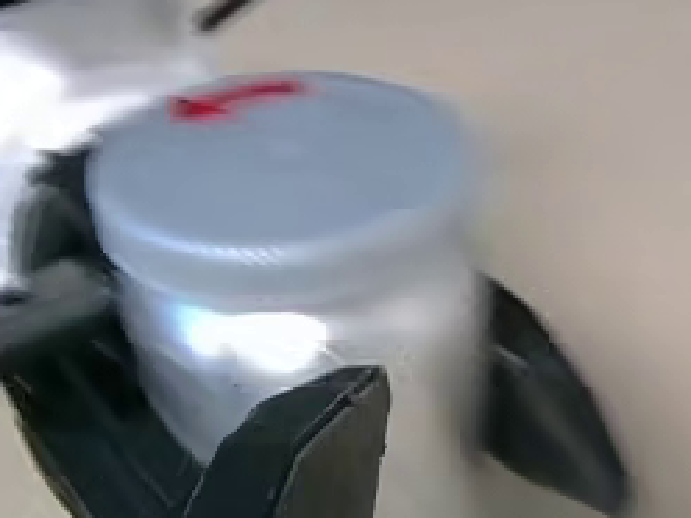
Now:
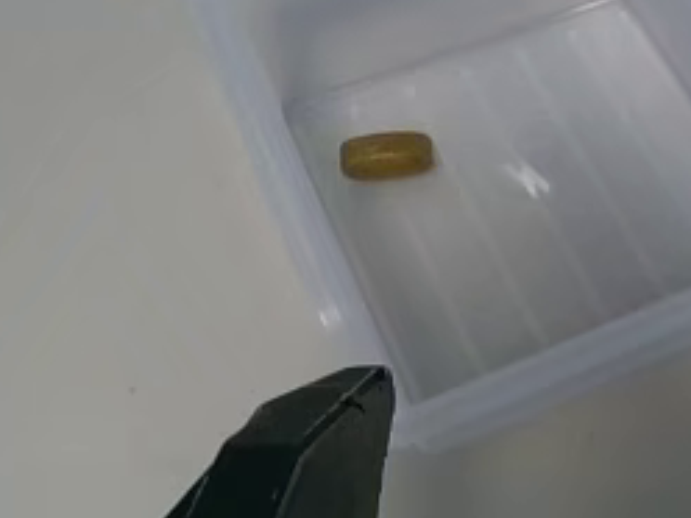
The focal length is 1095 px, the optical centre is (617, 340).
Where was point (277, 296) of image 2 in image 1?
out of view
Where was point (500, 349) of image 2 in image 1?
out of view
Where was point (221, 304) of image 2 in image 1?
out of view
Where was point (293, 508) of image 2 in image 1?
on the gripper
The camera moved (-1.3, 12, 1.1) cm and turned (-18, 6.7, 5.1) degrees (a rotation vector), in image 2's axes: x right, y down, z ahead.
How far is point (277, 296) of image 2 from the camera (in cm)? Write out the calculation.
Match in image 1: out of view, so can't triangulate
Depth ≈ 21.7 cm
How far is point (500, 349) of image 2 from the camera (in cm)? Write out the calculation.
Match in image 1: out of view, so can't triangulate
Depth ≈ 20.8 cm
